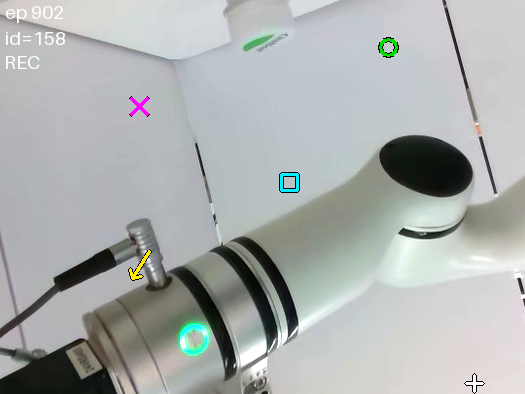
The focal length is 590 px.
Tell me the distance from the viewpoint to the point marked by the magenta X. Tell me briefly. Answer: Around 0.810 m.
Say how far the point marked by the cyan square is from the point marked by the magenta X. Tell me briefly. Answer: About 0.242 m, straight-line.
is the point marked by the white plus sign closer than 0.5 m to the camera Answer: nope
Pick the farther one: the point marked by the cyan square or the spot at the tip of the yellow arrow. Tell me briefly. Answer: Looks like the point marked by the cyan square.
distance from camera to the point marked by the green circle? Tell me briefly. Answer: 0.814 m.
